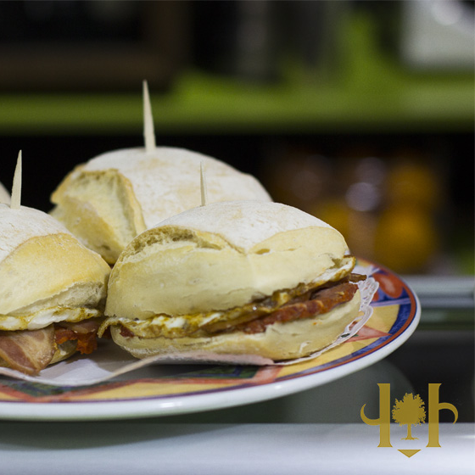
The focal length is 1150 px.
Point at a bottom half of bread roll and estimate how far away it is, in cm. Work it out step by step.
Position in the image: (250, 335)
Edges: (100, 332), (357, 315)
Apparent span = sqrt((357 - 100)^2 + (332 - 315)^2) = 258 px
Actual span: about 9.9 cm
Distance from the camera = focal length * actual span / apparent span = 1150 * 9.9 / 258 = 44.1 cm
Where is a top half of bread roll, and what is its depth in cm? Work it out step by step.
Position in the image: (223, 259)
Edges: (109, 281), (342, 237)
Apparent span = sqrt((342 - 109)^2 + (281 - 237)^2) = 237 px
Actual span: about 9.2 cm
Distance from the camera = focal length * actual span / apparent span = 1150 * 9.2 / 237 = 44.6 cm
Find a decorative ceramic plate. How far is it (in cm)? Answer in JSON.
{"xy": [105, 394], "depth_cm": 41.0}
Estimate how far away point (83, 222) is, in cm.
54.5
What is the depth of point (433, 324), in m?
0.513
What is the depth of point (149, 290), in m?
0.456
